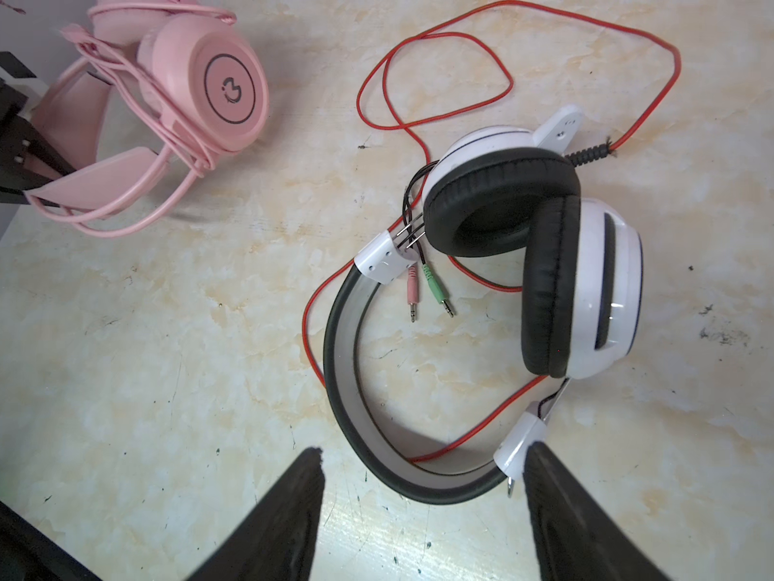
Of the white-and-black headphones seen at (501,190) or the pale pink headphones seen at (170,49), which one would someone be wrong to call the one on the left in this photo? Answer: the white-and-black headphones
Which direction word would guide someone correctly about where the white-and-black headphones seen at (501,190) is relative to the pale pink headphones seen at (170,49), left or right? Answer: right
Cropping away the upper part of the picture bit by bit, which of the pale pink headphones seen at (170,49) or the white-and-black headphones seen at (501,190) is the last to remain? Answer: the white-and-black headphones
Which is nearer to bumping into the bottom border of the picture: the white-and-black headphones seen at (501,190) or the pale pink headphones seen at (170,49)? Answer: the white-and-black headphones
